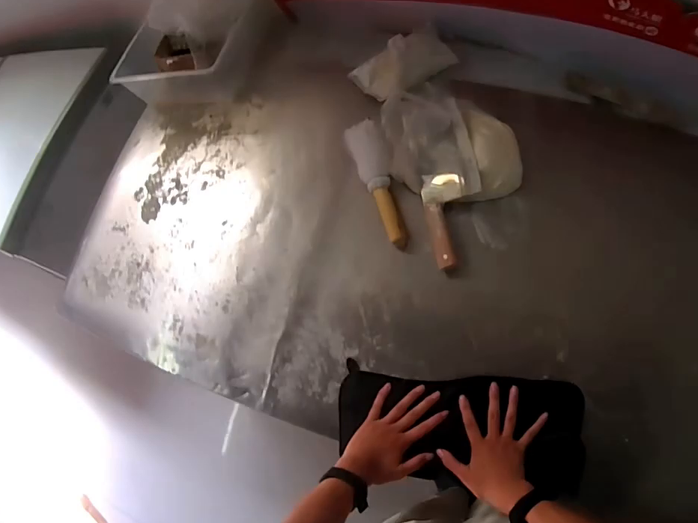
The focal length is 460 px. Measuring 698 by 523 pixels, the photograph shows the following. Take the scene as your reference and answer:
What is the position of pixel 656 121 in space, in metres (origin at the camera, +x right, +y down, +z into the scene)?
(0.565, -0.281, 0.698)

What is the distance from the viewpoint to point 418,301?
71.1cm

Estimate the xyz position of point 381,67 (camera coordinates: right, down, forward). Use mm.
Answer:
(51, -372, 828)

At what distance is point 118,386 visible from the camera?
1.70m

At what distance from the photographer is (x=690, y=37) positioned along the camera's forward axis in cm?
56.7

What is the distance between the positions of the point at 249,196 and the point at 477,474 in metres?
0.62

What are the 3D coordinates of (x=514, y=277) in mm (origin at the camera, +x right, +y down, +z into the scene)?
(261, 23, 694)

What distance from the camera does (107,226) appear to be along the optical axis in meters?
0.91

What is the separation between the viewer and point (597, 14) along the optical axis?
2.077 ft

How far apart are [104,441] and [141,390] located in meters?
0.38

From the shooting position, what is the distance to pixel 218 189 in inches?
34.09

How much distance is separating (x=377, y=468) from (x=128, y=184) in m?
0.77

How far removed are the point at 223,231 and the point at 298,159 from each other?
7.43 inches

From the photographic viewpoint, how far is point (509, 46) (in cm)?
80.1

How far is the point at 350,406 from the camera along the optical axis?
2.214 feet

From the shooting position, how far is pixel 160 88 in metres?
0.96

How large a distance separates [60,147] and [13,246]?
29.8 centimetres

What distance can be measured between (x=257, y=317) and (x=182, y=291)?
0.16m
